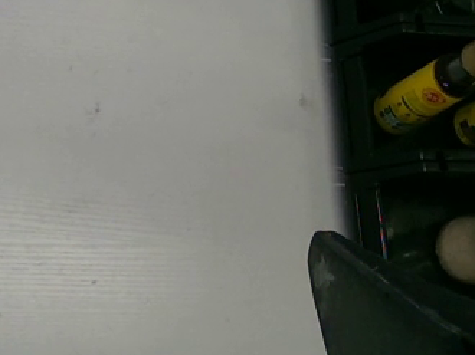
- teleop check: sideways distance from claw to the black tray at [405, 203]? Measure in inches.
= 8.7 to the right
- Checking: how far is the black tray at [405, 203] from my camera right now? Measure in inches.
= 20.0
